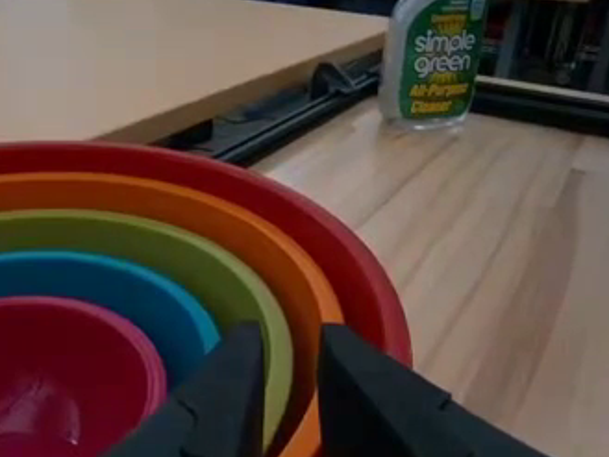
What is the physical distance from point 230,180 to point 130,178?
0.161 feet

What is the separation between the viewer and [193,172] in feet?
0.907

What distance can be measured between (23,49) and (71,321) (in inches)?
26.42

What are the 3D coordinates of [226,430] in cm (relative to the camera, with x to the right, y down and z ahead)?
(-0.9, 2.2, 6.5)

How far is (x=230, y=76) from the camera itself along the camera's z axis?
68.8cm

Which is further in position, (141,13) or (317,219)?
(141,13)

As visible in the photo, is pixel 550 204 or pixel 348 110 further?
pixel 348 110

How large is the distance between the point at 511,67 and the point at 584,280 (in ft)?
9.919

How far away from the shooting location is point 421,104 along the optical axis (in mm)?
665

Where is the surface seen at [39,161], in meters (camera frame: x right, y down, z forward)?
(-0.130, -0.033, 0.285)

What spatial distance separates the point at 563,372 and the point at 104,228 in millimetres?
249

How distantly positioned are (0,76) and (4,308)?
1.692 ft

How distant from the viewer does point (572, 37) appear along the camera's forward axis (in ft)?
10.760

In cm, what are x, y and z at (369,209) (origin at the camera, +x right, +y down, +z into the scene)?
(5.1, -1.4, 49.1)

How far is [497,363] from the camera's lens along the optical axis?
333mm

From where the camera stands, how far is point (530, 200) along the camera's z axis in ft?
1.729

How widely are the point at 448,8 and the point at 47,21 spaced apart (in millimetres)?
658

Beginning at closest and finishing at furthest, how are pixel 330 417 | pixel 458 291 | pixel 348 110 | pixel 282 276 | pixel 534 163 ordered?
pixel 330 417, pixel 282 276, pixel 458 291, pixel 534 163, pixel 348 110

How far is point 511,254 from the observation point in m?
0.443

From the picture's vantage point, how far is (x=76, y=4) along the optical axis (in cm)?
108.8

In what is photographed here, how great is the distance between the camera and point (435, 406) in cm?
7.4

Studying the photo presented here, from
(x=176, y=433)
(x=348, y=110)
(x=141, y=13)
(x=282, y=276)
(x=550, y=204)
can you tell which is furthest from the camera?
(x=141, y=13)

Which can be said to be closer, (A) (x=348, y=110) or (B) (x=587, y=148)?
(B) (x=587, y=148)
